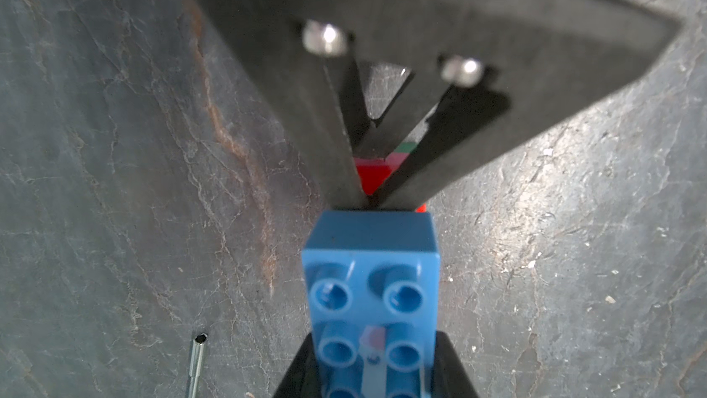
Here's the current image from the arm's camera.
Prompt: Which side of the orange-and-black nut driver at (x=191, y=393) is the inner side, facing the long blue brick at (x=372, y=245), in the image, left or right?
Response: Right

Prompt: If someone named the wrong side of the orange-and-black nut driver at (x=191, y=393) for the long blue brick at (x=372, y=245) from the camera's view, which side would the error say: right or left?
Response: Left

